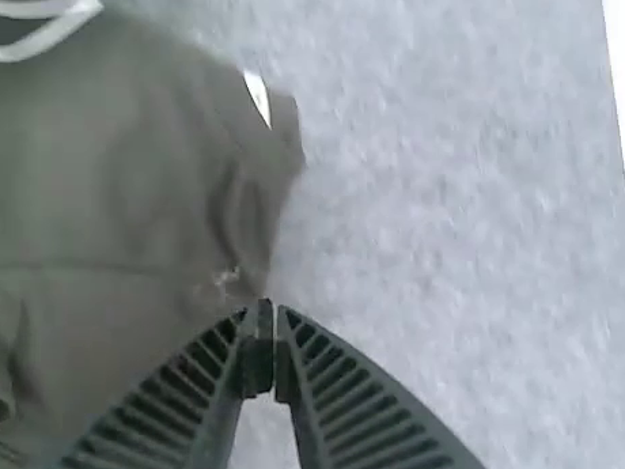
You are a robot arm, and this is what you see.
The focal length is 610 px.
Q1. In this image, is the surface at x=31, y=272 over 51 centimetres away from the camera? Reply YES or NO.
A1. NO

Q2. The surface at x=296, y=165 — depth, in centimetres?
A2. 34.5 centimetres

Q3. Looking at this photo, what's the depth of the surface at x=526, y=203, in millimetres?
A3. 446 millimetres

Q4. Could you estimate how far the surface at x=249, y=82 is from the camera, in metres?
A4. 0.339 metres

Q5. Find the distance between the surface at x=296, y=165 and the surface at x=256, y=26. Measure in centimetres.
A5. 8.4 centimetres

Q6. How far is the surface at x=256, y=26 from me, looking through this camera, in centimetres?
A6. 35.0 centimetres

